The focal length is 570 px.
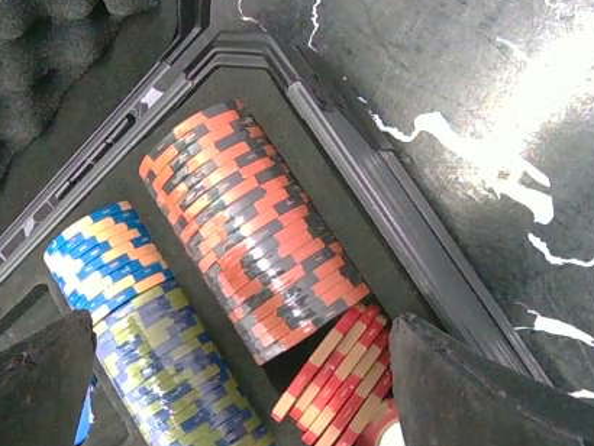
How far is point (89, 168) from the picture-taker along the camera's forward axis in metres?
0.18

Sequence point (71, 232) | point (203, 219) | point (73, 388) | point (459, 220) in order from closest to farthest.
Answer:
point (73, 388), point (203, 219), point (71, 232), point (459, 220)

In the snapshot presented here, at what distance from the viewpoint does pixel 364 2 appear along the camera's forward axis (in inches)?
7.77

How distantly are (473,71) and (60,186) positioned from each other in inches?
5.51

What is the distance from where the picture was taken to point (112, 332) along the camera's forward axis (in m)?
0.17

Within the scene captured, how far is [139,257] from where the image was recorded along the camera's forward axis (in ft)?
0.57

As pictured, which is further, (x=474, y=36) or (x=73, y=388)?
(x=474, y=36)

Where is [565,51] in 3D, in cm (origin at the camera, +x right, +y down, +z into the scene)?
(7.8, -5.0, 17.6)

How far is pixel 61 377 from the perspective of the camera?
0.12 m

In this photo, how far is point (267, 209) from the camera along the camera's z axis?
14.9 centimetres

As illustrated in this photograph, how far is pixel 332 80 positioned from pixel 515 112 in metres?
0.06

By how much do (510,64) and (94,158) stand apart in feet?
0.44

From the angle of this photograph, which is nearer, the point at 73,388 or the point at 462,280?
the point at 73,388

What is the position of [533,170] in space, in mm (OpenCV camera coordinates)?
(72, -16, 183)

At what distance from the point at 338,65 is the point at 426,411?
4.99 inches

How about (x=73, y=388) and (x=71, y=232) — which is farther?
(x=71, y=232)

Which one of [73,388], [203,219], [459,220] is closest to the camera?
[73,388]

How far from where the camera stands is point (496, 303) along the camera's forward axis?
179 millimetres

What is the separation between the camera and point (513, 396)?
9.3 centimetres

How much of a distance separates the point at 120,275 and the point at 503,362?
11.2 centimetres

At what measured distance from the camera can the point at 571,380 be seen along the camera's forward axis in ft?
0.60

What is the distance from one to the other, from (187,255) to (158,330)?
0.03m

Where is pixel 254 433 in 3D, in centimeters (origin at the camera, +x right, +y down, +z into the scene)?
(-1.3, 6.3, 16.5)
